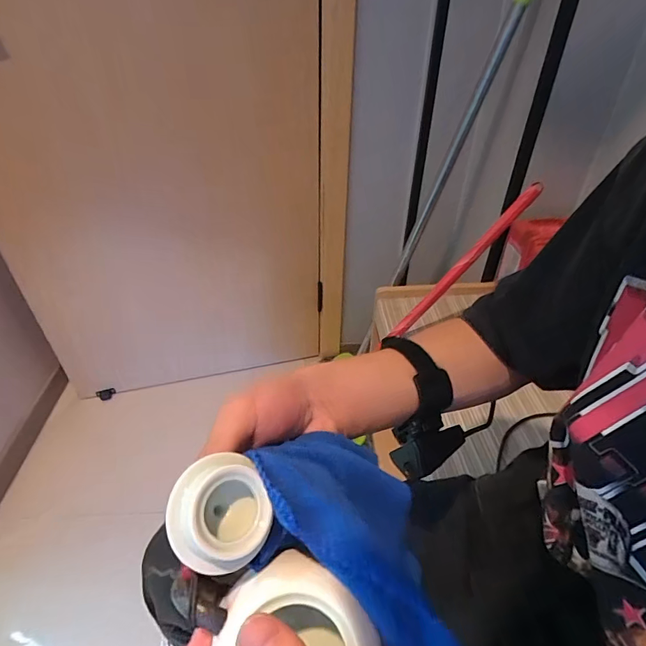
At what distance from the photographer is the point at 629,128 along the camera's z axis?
2.645 feet

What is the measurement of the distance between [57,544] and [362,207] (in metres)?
1.217

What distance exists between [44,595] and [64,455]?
0.299 meters

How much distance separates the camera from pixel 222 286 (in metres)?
1.152

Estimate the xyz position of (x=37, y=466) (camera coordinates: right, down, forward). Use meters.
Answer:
(-0.691, 0.348, 1.009)

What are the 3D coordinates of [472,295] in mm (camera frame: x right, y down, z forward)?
(334, -62, 929)

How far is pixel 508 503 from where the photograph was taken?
0.409 meters

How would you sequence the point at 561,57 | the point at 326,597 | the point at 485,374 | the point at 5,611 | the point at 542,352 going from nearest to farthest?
the point at 326,597, the point at 542,352, the point at 485,374, the point at 561,57, the point at 5,611

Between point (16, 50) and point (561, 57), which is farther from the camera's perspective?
point (561, 57)

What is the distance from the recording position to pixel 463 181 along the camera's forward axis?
3.589 feet

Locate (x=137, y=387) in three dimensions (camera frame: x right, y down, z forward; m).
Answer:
(-0.517, 0.179, 1.161)

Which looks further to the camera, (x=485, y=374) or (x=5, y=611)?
(x=5, y=611)

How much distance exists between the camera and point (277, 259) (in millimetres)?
1244

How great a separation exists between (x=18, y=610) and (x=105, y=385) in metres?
0.502

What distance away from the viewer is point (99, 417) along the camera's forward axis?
1112 millimetres

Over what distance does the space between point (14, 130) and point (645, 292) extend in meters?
0.858

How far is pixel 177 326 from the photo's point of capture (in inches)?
45.25

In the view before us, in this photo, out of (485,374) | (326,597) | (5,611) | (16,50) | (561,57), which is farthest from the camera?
(5,611)

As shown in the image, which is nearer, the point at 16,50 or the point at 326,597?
the point at 326,597

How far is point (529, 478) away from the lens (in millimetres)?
435

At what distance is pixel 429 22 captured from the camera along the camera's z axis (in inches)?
44.61

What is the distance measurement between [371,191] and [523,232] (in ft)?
2.021
